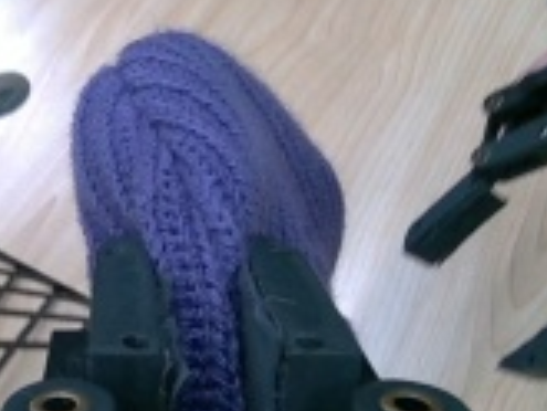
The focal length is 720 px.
Q1. Quick check: how far is the surface at (180,207) from the surface at (81,389)?
A1. 4.5 cm

Q2. Tell me how far into the scene the surface at (51,111) sits, measured from the camera.
A2. 51.0 cm

Q3. Please identify which of the surface at (220,190) and the surface at (54,276) is nearest the camera.
A3. the surface at (220,190)

Q4. Would you say the surface at (81,389) is behind the surface at (44,77), depth-wise, from the camera's view? Reply YES or NO.
A4. NO

Q5. How far from the camera would you say the surface at (58,256) is?
A5. 43.2 cm

Q6. depth of the surface at (180,207)
A6. 11.1 cm

Q7. The surface at (58,256) and the surface at (51,111): distance?
A7. 13.1 cm

